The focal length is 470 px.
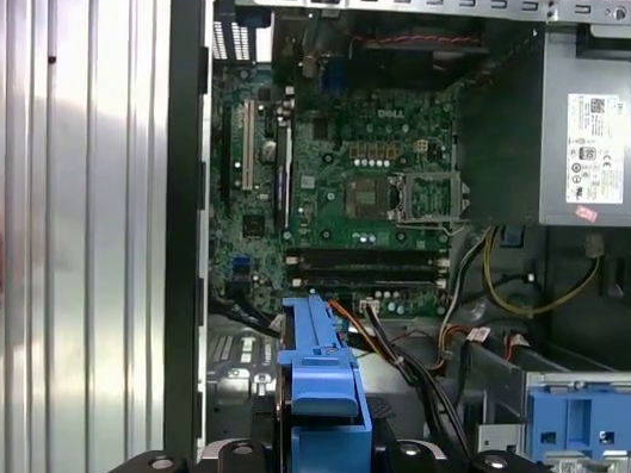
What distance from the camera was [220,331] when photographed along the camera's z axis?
0.45 m

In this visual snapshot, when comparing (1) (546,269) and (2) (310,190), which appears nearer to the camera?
(2) (310,190)

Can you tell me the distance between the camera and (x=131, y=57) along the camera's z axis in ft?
1.53

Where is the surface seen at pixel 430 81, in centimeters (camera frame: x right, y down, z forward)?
(9.6, -13.1, 40.5)

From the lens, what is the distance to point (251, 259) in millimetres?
463

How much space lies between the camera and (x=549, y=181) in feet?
1.13

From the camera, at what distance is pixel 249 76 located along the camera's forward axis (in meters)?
0.46

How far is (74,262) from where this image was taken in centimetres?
46.3

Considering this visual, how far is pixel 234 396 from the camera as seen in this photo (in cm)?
48.1

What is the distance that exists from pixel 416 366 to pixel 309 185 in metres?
0.20

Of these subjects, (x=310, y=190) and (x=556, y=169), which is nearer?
(x=556, y=169)

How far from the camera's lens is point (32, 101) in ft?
1.50

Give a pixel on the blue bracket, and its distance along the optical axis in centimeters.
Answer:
(582, 416), 34.2 centimeters

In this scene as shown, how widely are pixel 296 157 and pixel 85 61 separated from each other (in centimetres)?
23.5

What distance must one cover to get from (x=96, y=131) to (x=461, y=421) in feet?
1.43

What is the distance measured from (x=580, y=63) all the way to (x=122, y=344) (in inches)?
18.39

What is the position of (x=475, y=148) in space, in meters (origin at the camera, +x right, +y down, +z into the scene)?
(0.149, -0.083, 0.452)

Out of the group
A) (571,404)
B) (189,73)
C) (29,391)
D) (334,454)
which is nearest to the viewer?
(334,454)
